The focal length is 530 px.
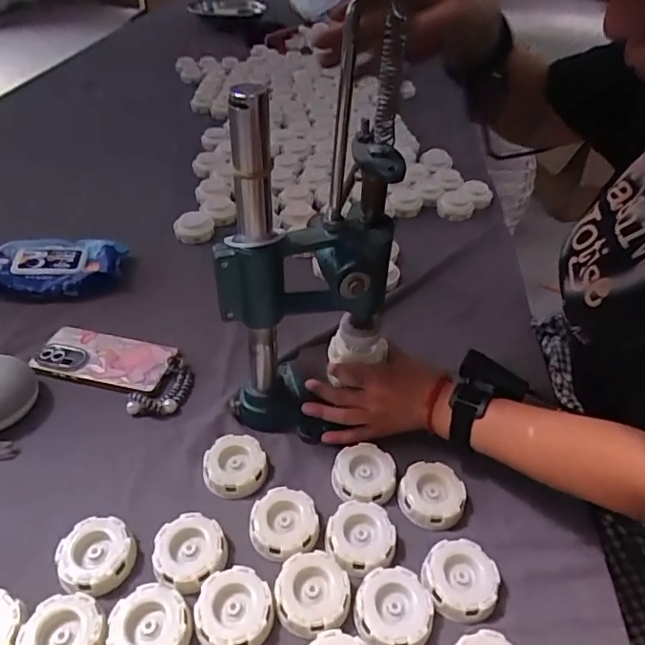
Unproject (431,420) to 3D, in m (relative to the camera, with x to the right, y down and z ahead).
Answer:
(0.112, 0.102, 0.554)

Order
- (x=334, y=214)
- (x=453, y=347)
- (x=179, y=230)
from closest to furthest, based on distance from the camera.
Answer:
1. (x=334, y=214)
2. (x=453, y=347)
3. (x=179, y=230)

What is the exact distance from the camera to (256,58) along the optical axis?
1.418m

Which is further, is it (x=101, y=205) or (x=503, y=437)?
(x=101, y=205)

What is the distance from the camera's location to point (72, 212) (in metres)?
1.410

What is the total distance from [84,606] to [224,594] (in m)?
0.113

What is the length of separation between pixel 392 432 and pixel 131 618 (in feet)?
0.957

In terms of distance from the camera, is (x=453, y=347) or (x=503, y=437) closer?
(x=503, y=437)

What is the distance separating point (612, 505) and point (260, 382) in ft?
1.125

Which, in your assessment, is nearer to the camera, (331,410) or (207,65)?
(331,410)

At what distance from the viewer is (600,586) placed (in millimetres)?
481

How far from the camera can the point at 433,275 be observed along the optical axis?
0.812 meters

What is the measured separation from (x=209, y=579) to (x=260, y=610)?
0.052m

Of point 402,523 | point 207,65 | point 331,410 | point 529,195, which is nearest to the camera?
point 402,523

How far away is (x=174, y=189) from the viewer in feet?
4.441

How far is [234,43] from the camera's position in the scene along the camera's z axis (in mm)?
1650

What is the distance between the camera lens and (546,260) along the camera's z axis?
6.509ft

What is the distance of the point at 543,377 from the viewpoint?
2.253ft

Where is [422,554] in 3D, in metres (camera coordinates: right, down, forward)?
(0.091, 0.211, 0.489)

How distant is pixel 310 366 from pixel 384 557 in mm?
238

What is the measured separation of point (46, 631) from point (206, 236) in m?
0.590

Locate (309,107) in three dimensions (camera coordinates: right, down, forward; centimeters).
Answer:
(-3.0, -49.2, 120.4)

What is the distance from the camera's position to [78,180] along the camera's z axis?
1303mm
